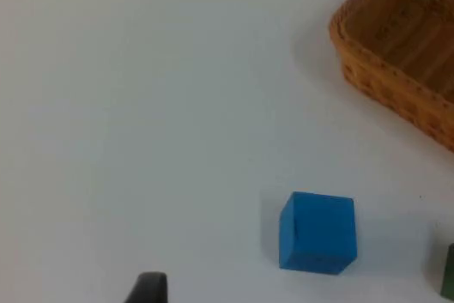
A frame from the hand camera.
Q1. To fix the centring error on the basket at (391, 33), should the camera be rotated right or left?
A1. right

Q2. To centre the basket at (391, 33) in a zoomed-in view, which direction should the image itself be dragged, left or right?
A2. left

